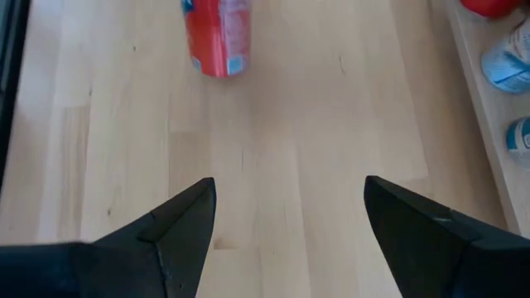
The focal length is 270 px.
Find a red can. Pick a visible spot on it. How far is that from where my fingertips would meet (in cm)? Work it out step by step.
Where the fingertips would meet: at (290, 193), depth ~ 10.9 cm
Red can: at (218, 17), depth ~ 23.6 cm
Ahead = object depth - fingertip depth = 23.6 - 10.9 = 12.7 cm
Right of the fingertips ~ -5.1 cm
Down from the fingertips ~ -13.4 cm
Total distance = sqrt(ahead**2 + right**2 + down**2) = sqrt(12.7**2 + (-5.1)**2 + (-13.4)**2) = 19.2 cm
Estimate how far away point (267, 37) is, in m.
0.333
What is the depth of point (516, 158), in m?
0.243
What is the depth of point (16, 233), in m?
0.280
